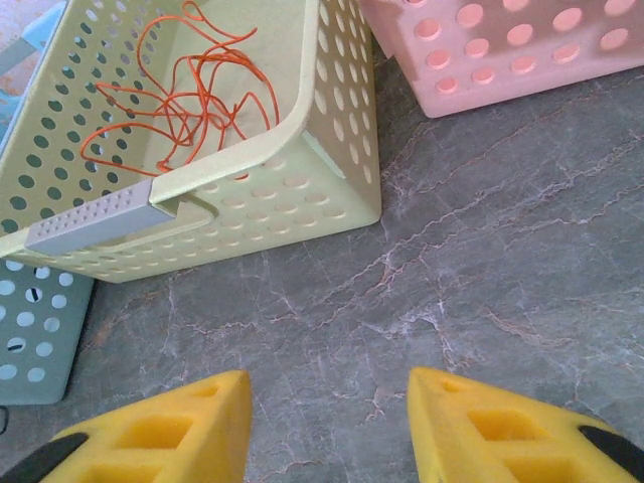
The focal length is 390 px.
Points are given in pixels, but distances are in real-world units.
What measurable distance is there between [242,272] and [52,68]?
19.2 cm

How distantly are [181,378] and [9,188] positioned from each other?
0.145 metres

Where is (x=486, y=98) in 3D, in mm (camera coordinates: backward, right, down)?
(-171, 70, -61)

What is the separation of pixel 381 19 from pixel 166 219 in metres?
0.106

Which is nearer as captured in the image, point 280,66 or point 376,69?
point 376,69

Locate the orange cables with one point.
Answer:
(190, 122)

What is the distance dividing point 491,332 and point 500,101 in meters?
0.101

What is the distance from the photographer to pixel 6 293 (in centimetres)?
22.3

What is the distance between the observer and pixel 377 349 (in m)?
0.161

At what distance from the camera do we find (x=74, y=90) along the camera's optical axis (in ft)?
0.876

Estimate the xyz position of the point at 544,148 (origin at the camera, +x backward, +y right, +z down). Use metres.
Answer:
(-0.160, 0.089, -0.037)

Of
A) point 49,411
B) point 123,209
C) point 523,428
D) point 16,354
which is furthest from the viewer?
point 49,411

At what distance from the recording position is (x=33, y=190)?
23.0 centimetres

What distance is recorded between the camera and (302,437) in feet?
0.533

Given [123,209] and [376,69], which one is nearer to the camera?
[123,209]

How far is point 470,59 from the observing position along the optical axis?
152 millimetres

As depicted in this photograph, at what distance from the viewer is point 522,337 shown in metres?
0.138

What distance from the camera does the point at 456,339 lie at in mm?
148
